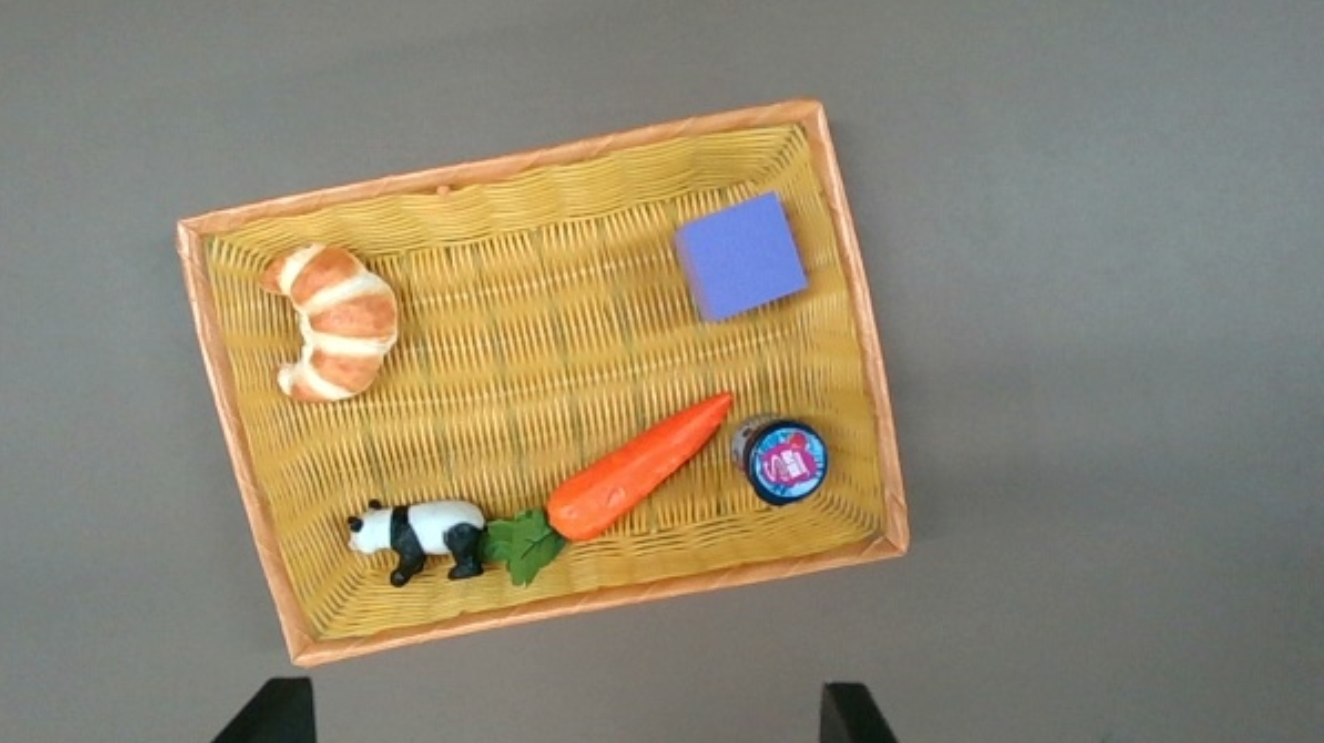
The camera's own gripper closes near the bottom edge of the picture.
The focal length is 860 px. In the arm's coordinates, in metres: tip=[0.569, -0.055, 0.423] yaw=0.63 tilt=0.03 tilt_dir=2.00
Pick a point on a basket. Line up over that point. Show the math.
Basket: at (557, 338)
Spot straight below the gripper: (603, 467)
Error right in the image ≈ -0.029 m
Error up in the image ≈ 0.084 m
Image right, in the arm's axes = (cos(yaw), sin(yaw)) = (cos(0.63), sin(0.63)) = (0.808, 0.589)
Image up, in the arm's axes = (-sin(yaw), cos(yaw)) = (-0.589, 0.808)
Move = error right × image right + error up × image up = -0.029 × (0.808, 0.589) + 0.084 × (-0.589, 0.808) = (-0.073, 0.051) m
Target = tip + move = (0.569, -0.055) + (-0.073, 0.051) = (0.496, -0.004) m
Distance to move = √((-0.073)² + 0.051²) = 0.089 m
Lined up to begin with (within 0.02 m)? 0.089 ≥ 0.02, so no
